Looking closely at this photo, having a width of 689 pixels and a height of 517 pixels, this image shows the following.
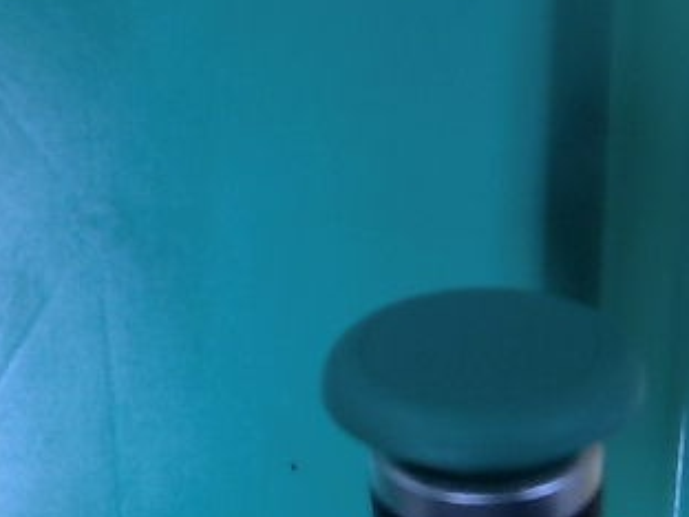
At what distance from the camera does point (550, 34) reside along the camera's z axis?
203 millimetres

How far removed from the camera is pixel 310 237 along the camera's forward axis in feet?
0.708

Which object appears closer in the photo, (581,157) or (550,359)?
(550,359)

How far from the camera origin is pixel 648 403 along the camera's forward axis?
0.209 m

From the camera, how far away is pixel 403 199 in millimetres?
213

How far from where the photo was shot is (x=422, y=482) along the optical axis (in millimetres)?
129

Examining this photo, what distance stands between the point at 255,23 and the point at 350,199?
1.57 inches

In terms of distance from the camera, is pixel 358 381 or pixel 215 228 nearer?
pixel 358 381

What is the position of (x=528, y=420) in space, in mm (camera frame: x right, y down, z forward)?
(23, 20, 126)

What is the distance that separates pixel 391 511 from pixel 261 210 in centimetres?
9.4

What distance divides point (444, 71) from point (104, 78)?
67 millimetres

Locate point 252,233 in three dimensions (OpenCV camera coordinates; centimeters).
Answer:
(-1.9, -0.5, 21.6)

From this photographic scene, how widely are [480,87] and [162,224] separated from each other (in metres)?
0.071

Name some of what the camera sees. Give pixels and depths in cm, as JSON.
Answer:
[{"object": "green button", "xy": [480, 383], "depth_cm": 13.3}]

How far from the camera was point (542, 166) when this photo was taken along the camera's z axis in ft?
0.691

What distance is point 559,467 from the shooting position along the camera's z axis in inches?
5.06

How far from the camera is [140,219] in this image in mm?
215
